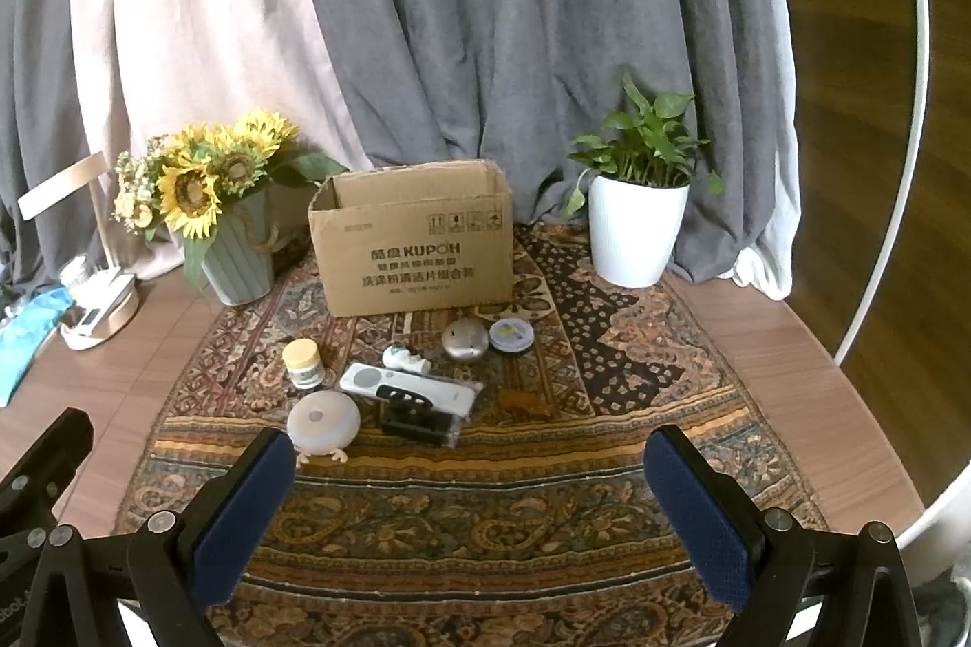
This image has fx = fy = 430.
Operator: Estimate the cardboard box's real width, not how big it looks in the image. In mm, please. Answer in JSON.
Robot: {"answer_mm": 227}
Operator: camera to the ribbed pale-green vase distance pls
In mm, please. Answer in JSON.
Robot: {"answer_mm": 531}
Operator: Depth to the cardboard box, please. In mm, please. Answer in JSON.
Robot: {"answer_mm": 470}
